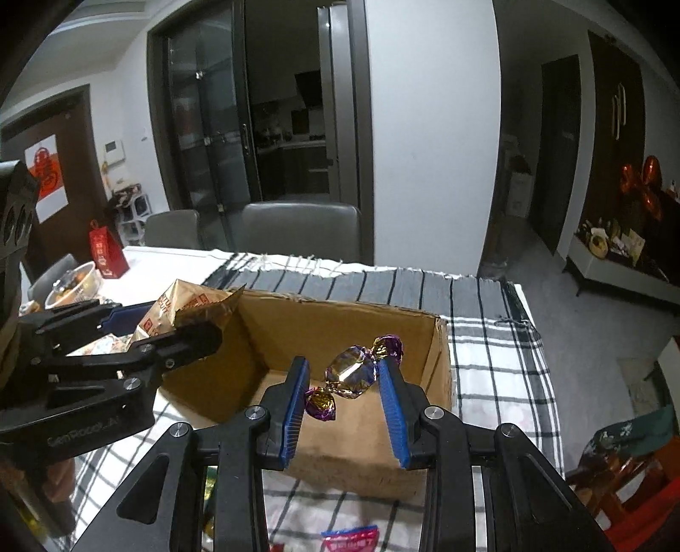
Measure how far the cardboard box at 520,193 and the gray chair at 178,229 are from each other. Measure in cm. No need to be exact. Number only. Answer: 342
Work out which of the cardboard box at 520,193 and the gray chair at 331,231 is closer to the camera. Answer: gray chair
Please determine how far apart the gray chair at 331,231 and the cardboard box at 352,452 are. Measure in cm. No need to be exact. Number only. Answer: 51
